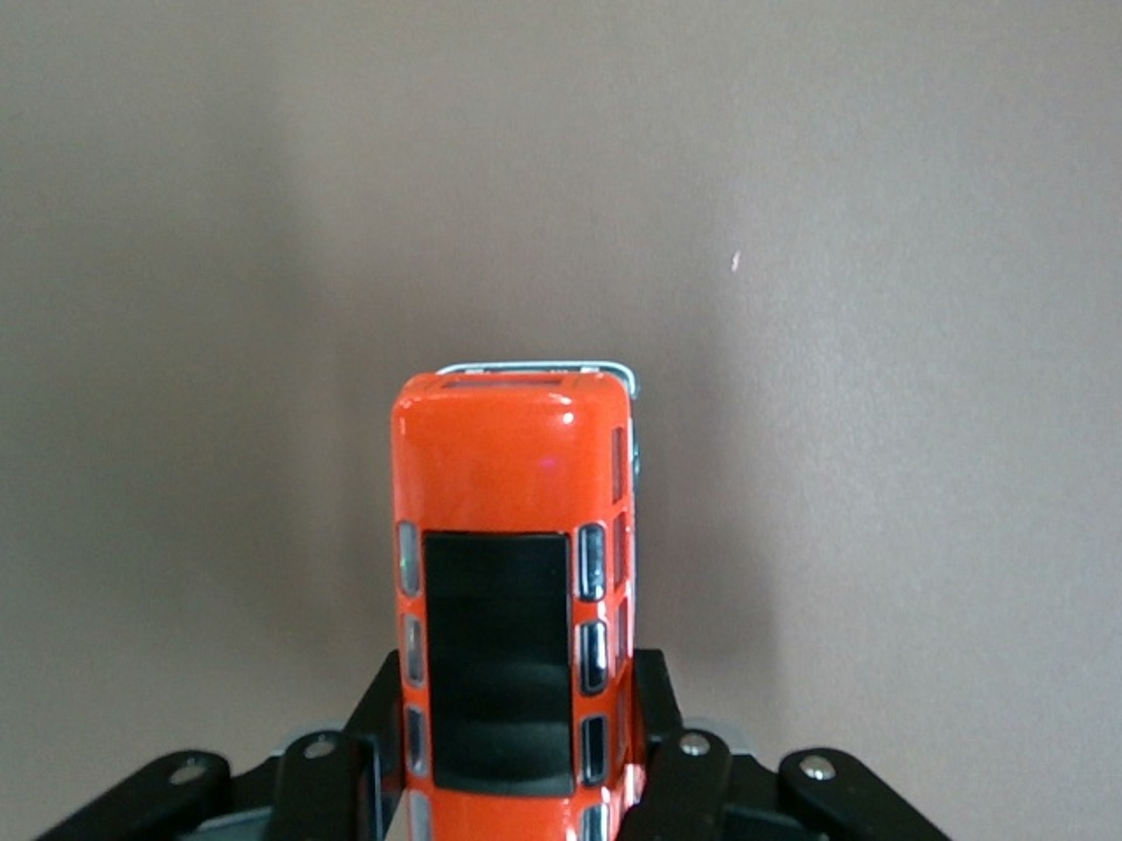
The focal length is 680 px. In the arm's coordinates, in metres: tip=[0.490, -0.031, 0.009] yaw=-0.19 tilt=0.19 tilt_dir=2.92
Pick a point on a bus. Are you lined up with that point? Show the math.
Bus: at (516, 454)
Going straight down, the gripper lands at: (523, 684)
Error right in the picture ~ 0.010 m
Error up in the picture ~ 0.061 m
Picture right, in the arm's axes = (cos(yaw), sin(yaw)) = (cos(-0.19), sin(-0.19)) = (0.982, -0.189)
Picture up, in the arm's axes = (-sin(yaw), cos(yaw)) = (0.189, 0.982)
Move = error right * picture right + error up * picture up = 0.010 * (0.982, -0.189) + 0.061 * (0.189, 0.982) = (0.021, 0.058) m
Target = tip + move = (0.490, -0.031) + (0.021, 0.058) = (0.511, 0.027) m
Distance to move = sqrt(0.021**2 + 0.058**2) = 0.062 m
Lined up (within 0.02 m)? 0.062 >= 0.02, so no
